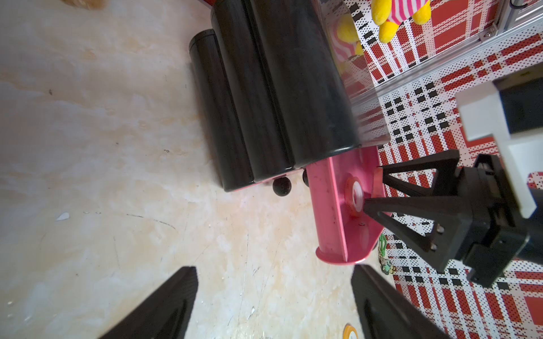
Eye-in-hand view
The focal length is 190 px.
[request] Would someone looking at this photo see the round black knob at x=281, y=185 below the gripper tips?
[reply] No
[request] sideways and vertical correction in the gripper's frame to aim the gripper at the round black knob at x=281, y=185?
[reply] Right 1.4 centimeters, down 7.1 centimeters
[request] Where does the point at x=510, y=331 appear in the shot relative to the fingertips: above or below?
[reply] Below
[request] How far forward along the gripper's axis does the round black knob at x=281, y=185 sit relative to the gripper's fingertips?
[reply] 19.3 centimeters
